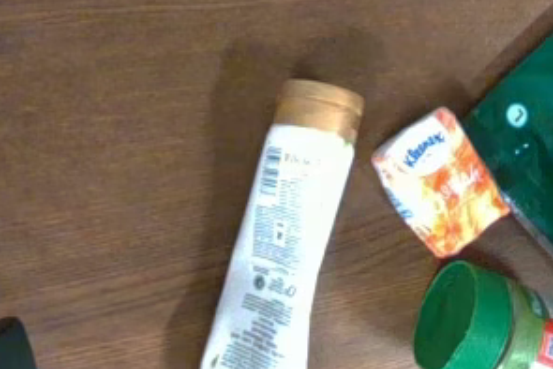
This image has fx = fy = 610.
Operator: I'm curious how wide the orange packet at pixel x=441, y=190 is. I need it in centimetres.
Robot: 6
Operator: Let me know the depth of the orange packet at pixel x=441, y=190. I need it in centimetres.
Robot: 35
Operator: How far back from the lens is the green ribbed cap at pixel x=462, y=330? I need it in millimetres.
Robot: 316
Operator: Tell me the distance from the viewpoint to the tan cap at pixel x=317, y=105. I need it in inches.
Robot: 13
